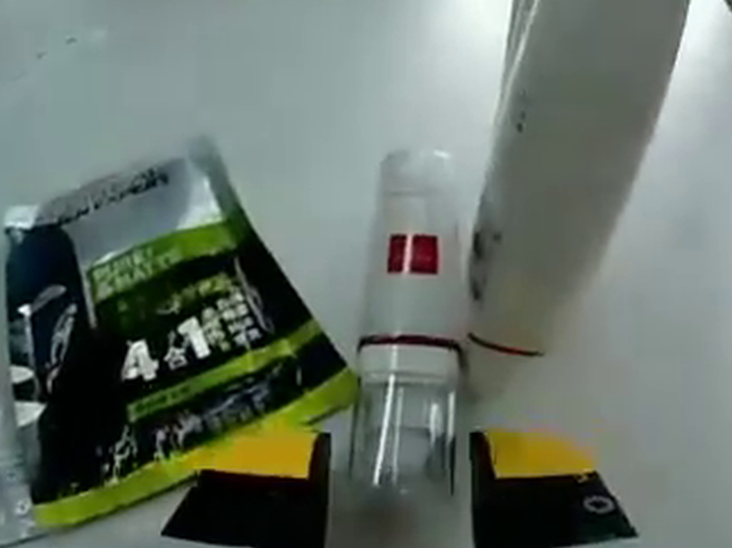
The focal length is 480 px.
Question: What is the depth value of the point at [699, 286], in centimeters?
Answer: Approximately 16 centimeters

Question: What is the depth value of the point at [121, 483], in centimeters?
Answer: Approximately 13 centimeters

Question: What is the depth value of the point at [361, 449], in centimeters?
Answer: Approximately 12 centimeters

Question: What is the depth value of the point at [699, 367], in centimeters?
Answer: Approximately 14 centimeters

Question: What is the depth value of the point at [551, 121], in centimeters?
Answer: Approximately 7 centimeters

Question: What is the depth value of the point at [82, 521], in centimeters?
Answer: Approximately 12 centimeters

